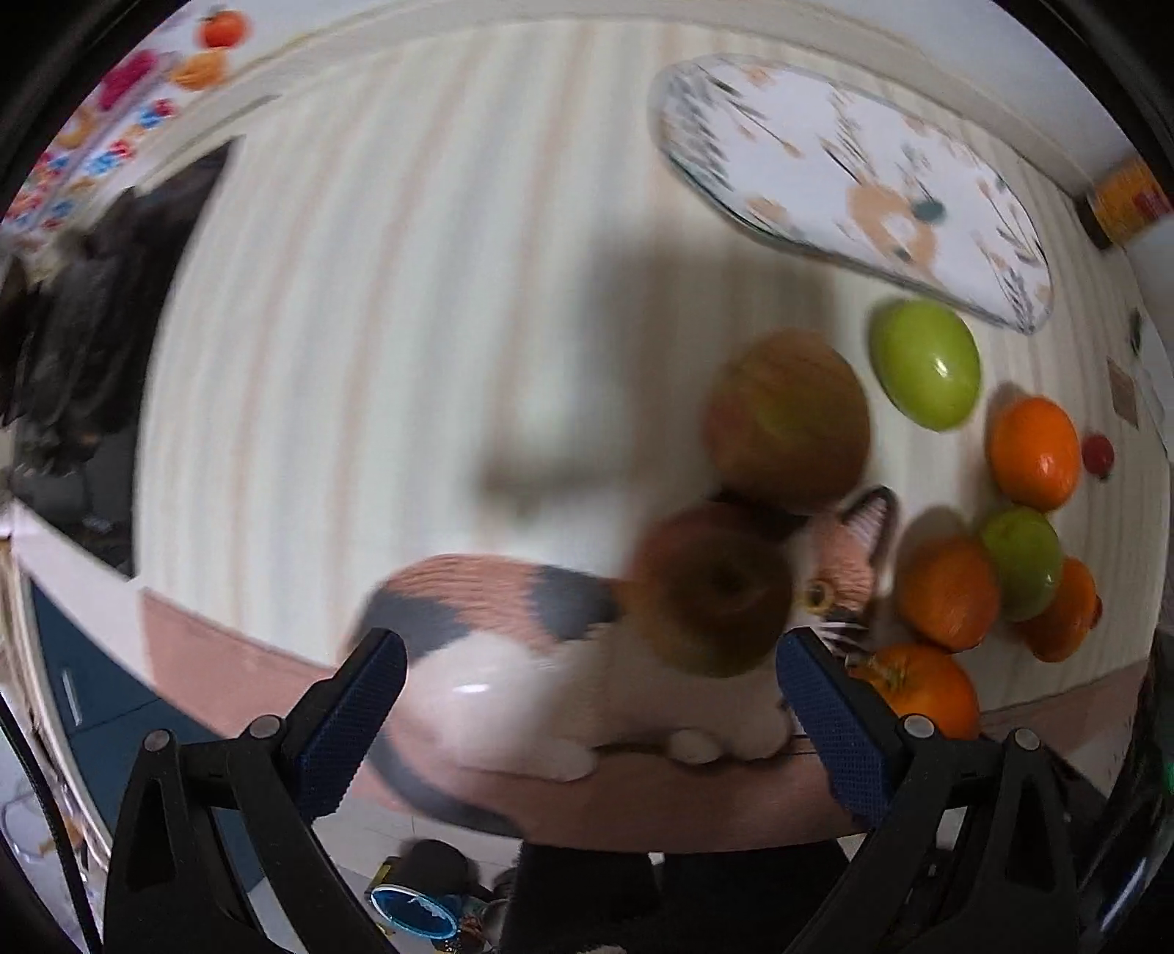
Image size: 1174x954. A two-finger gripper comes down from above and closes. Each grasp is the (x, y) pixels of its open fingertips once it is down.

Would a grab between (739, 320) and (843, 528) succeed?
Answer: Yes

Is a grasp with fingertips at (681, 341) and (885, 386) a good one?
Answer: No

